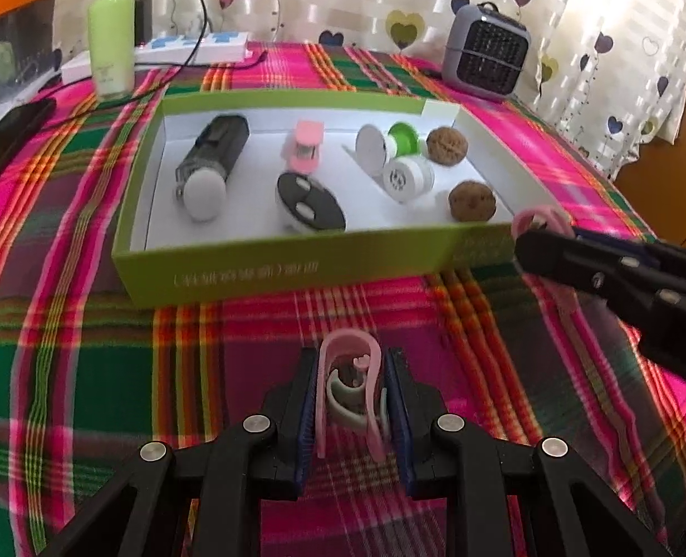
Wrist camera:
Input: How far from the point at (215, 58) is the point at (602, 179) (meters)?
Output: 0.513 meters.
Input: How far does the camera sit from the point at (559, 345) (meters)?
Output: 0.161 meters.
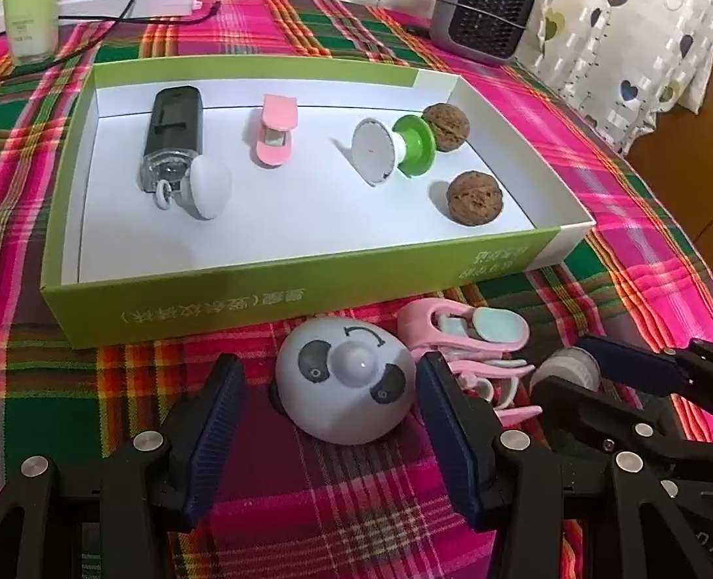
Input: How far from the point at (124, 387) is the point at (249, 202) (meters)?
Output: 0.097 meters.
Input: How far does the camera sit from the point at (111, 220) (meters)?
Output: 0.144 meters.
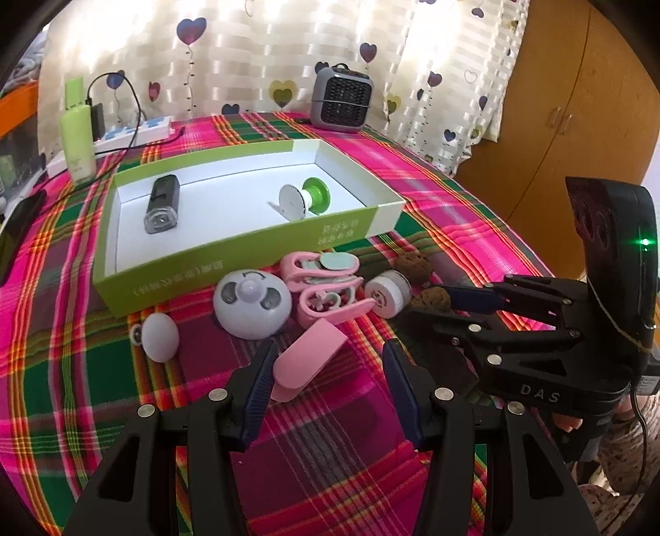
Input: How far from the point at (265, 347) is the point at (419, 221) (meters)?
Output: 0.224 meters.
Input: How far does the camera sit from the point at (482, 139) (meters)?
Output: 0.806 meters.
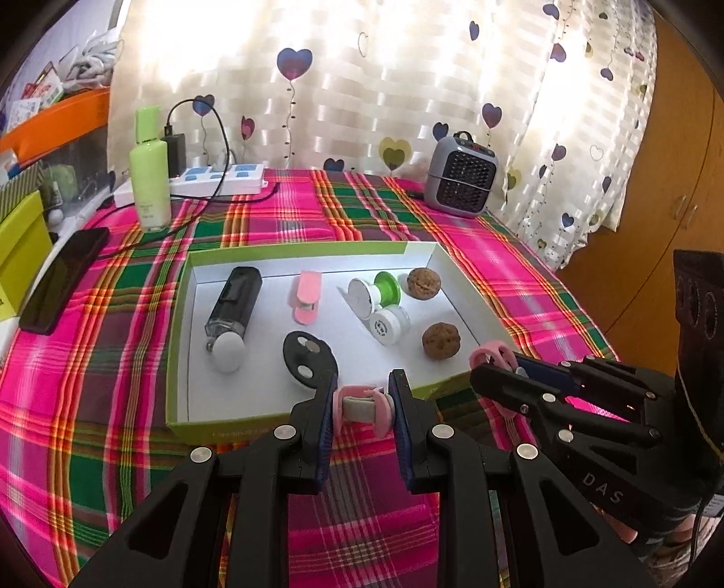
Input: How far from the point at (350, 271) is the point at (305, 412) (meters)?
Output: 0.193 meters.
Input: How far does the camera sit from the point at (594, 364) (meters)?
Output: 0.127 meters.
